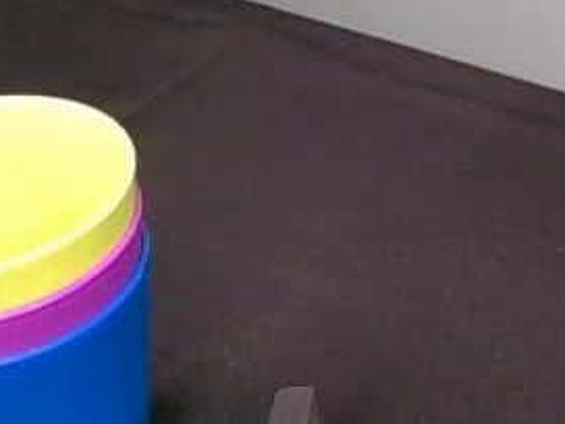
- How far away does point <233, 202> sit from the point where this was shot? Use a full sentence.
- The z-distance from the camera to point <233, 202> is 0.341 meters.
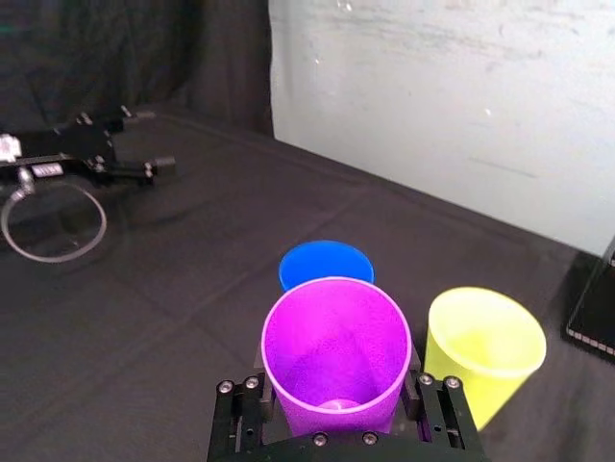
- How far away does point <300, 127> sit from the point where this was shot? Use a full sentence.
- The z-distance from the camera to point <300, 127> is 0.981 meters.
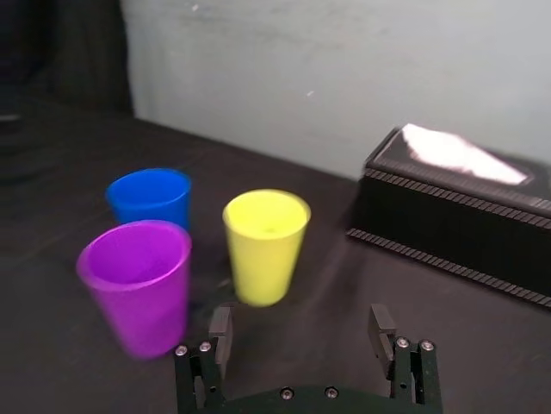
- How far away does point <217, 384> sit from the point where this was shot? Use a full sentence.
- The z-distance from the camera to point <217, 384> is 0.138 meters.
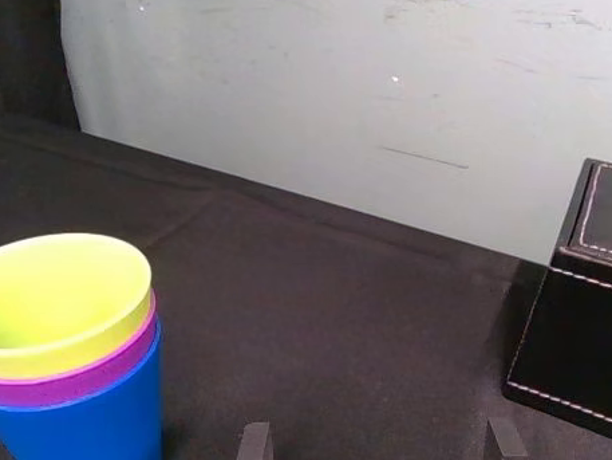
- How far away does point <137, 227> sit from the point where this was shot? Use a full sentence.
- The z-distance from the camera to point <137, 227> is 0.410 meters.
